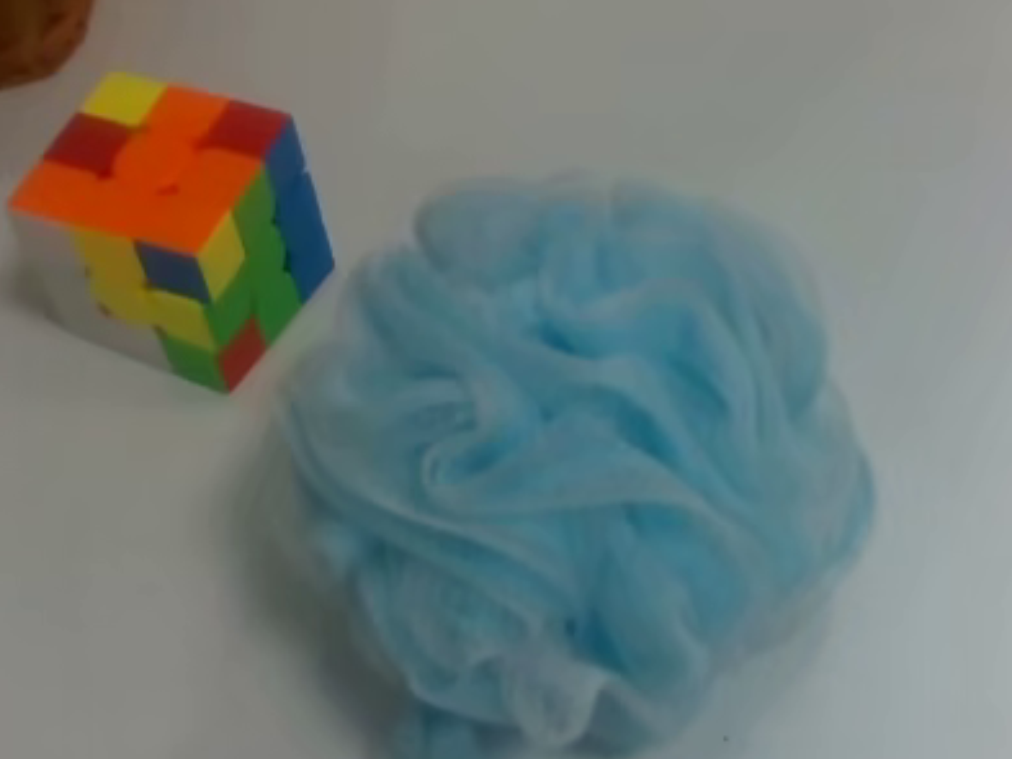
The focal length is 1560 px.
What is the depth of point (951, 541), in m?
0.36
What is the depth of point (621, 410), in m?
0.29
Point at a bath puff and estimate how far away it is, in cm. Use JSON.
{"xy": [575, 456], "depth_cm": 28.8}
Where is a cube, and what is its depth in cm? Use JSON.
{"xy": [173, 225], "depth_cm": 34.8}
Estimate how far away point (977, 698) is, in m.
0.33
